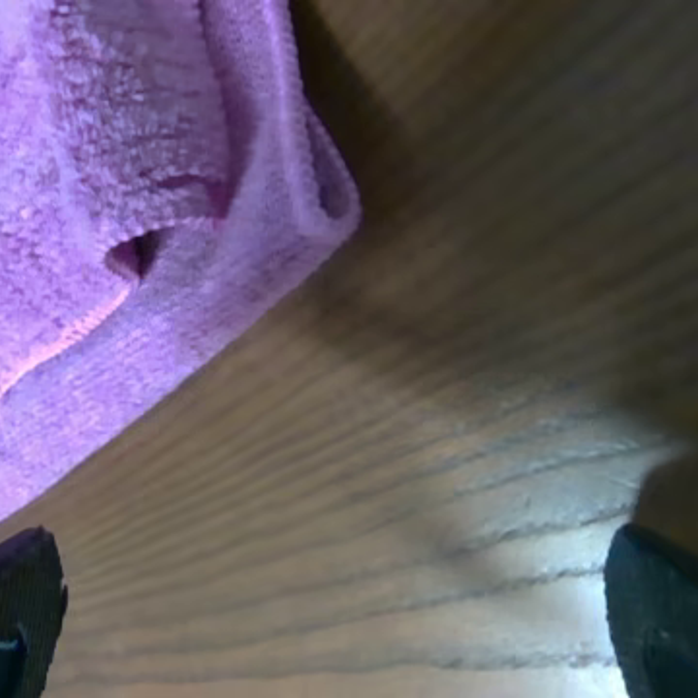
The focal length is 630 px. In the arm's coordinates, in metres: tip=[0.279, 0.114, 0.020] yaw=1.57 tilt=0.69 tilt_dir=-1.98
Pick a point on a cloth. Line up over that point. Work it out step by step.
Cloth: at (117, 200)
Where the gripper would land: (426, 506)
Error right in the image ≈ -0.048 m
Error up in the image ≈ 0.057 m
Image right, in the arm's axes = (cos(yaw), sin(yaw)) = (cos(1.57), sin(1.57)) = (0.001, 1.000)
Image up, in the arm's axes = (-sin(yaw), cos(yaw)) = (-1.000, 0.001)
Move = error right × image right + error up × image up = -0.048 × (0.001, 1.000) + 0.057 × (-1.000, 0.001) = (-0.057, -0.048) m
Goal = tip + move = (0.279, 0.114) + (-0.057, -0.048) = (0.222, 0.066) m
Length of the move = √((-0.057)² + (-0.048)²) = 0.075 m
Lined up before moving (within 0.02 m)? 0.075 ≥ 0.02, so no
